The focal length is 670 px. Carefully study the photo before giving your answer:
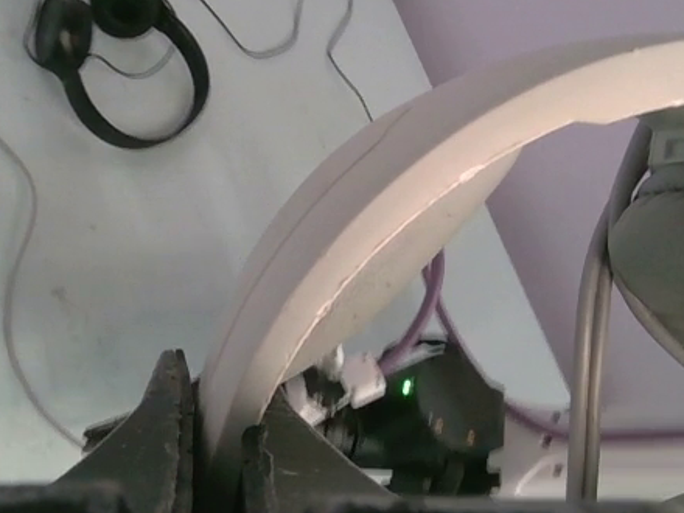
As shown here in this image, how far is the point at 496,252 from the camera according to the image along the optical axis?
3.022ft

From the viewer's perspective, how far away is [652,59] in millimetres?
104

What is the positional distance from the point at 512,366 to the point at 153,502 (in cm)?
82.6

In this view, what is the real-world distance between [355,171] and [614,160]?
0.831m

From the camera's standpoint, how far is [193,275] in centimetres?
61.6

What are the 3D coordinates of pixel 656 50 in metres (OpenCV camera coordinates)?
(0.044, -0.029, 0.104)

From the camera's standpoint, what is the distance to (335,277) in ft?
0.318

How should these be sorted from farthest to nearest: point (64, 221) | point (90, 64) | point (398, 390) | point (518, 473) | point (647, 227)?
point (90, 64) → point (64, 221) → point (518, 473) → point (398, 390) → point (647, 227)

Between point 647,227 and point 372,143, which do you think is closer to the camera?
point 372,143

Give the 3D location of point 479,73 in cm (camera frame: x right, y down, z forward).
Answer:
(2.1, -2.9, 11.2)

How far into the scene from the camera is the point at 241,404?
97 mm

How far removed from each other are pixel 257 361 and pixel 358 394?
0.278 m

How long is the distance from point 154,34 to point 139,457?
2.243 feet

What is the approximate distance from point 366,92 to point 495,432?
58.1cm

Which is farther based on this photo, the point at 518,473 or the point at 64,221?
the point at 64,221

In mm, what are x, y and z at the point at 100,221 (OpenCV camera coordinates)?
(-217, -32, 577)

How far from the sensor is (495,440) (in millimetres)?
392

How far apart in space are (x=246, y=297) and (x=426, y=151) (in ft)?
0.115

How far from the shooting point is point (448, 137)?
0.097 m

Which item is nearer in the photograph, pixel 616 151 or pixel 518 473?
pixel 518 473

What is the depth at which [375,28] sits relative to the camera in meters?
0.950

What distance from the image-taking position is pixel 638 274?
0.512ft

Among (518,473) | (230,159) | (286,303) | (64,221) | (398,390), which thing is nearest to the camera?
(286,303)
